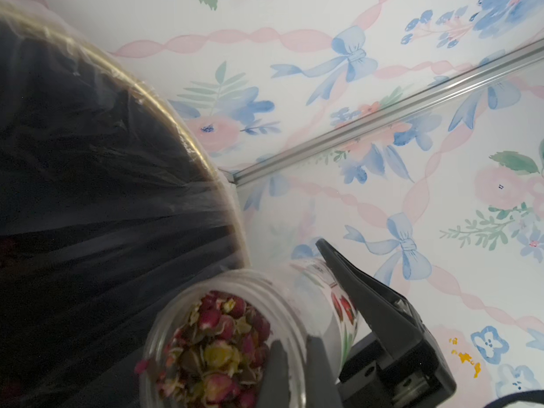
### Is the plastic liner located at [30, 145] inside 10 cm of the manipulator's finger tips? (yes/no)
No.

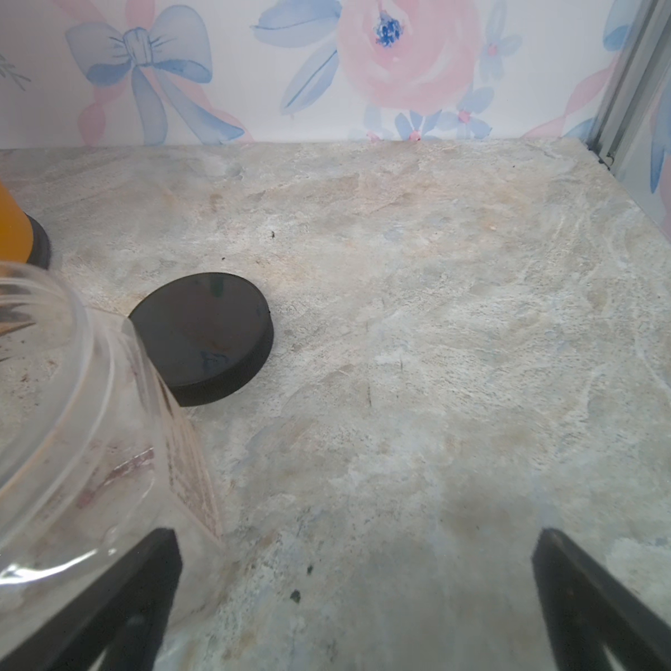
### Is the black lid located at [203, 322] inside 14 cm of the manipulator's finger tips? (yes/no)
No.

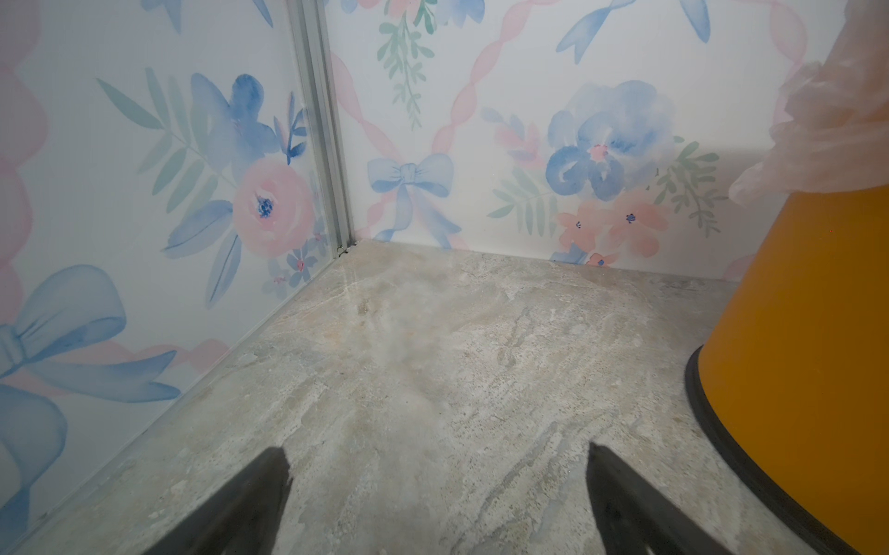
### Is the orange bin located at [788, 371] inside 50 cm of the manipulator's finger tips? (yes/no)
Yes.

